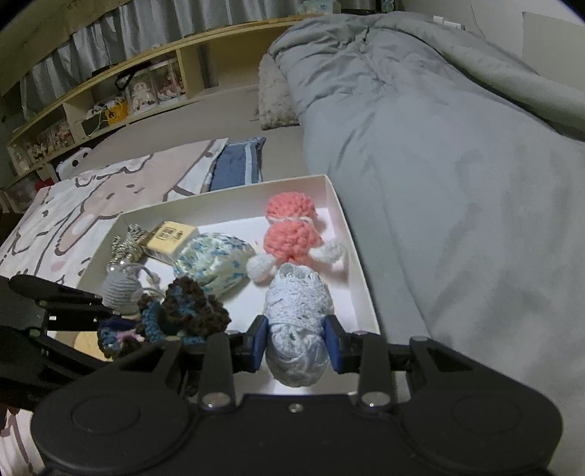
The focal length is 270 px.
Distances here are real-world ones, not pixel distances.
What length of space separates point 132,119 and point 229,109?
21.85 inches

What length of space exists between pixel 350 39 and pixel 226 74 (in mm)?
794

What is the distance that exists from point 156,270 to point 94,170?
0.584 meters

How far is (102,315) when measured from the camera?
157mm

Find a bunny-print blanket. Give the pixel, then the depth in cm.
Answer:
(91, 198), 49.6 cm

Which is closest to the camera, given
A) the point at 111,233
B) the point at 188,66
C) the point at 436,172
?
the point at 436,172

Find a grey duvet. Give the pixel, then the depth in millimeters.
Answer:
(457, 147), 192 millimeters

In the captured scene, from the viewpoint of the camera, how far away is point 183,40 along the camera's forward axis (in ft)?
2.480

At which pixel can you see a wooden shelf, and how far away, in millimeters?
(128,95), 942 millimeters

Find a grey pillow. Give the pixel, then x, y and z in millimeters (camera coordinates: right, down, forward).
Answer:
[274, 95], at (-67, -441, 664)

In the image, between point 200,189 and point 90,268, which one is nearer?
point 90,268

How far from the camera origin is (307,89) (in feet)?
1.683

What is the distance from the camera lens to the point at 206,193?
0.341m

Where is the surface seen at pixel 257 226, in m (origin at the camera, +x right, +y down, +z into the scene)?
(-0.053, -0.036, 0.350)

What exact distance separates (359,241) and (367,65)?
0.464 m

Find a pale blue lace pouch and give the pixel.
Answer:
[296, 322]

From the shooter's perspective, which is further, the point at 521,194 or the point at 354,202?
the point at 354,202

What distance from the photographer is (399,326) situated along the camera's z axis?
18.2cm

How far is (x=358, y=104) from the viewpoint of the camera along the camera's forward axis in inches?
15.98

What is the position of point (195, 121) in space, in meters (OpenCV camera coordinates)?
(-0.354, -0.456, 0.801)

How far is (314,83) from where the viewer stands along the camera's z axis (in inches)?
20.00

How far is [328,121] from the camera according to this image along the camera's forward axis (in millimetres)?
410
